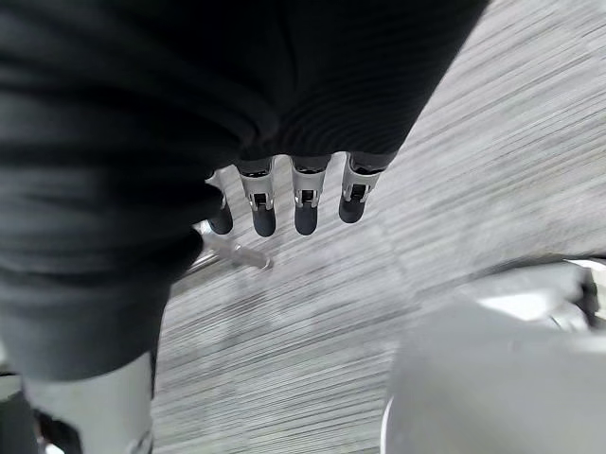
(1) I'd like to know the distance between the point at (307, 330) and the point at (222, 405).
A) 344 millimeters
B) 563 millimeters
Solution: A) 344 millimeters
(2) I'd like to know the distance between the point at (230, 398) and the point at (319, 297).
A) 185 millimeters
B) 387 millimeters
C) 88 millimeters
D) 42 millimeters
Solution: B) 387 millimeters
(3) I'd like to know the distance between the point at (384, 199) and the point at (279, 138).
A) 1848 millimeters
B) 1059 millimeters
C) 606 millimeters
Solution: C) 606 millimeters
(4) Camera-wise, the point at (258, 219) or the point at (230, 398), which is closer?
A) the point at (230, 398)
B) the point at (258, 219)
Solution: B) the point at (258, 219)
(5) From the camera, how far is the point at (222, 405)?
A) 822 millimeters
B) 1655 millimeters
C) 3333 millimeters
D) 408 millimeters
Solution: A) 822 millimeters
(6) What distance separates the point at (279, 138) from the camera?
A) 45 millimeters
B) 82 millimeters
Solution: B) 82 millimeters
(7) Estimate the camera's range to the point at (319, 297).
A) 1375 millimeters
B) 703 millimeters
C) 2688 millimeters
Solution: B) 703 millimeters
